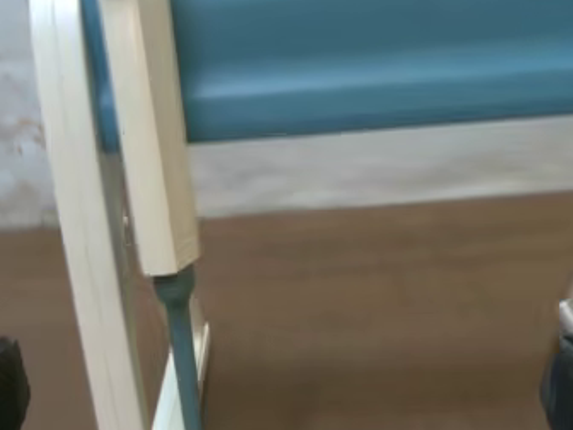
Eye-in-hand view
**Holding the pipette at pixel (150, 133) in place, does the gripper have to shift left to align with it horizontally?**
yes

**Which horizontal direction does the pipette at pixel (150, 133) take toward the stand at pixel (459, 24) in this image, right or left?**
right

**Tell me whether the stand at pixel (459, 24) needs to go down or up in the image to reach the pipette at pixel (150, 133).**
down

